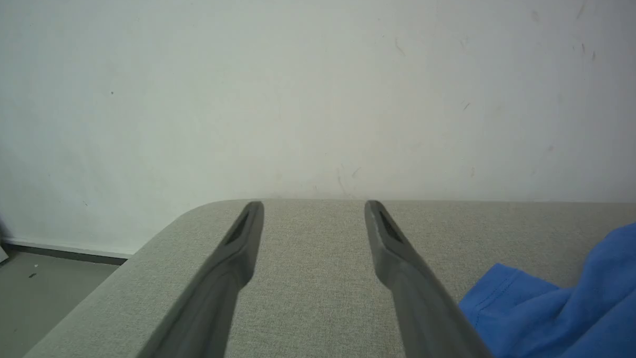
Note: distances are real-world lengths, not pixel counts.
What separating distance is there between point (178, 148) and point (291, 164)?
0.267 meters

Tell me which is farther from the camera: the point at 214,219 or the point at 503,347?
the point at 214,219

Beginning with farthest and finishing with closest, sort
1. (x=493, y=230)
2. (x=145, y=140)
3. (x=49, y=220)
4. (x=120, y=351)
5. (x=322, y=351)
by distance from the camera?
(x=49, y=220), (x=145, y=140), (x=493, y=230), (x=120, y=351), (x=322, y=351)

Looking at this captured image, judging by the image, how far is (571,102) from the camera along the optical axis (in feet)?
1.263

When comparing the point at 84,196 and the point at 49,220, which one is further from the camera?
the point at 49,220

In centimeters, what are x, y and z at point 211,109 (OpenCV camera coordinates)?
(-21.9, -14.2, 52.8)

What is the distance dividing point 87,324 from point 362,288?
296 mm

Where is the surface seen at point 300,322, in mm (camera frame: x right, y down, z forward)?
(-15, 130, 238)

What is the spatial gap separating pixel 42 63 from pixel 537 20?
3.173 ft

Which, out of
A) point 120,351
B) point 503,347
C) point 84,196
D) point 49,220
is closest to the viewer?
point 503,347

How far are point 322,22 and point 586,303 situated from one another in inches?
17.86

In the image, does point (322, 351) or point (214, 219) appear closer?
point (322, 351)

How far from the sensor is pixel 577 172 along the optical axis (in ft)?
1.439

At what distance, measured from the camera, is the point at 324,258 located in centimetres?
30.8

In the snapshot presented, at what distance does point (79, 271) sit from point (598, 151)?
1460mm

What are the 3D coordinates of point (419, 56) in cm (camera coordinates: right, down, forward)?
(16.1, -19.6, 40.1)

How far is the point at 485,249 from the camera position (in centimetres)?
28.4

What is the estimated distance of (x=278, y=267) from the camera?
0.307 metres

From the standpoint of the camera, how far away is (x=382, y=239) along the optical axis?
7.9cm

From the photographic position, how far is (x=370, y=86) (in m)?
0.441

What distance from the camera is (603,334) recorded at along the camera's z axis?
0.516ft

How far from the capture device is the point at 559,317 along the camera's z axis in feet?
0.590

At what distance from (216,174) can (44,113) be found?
481 mm
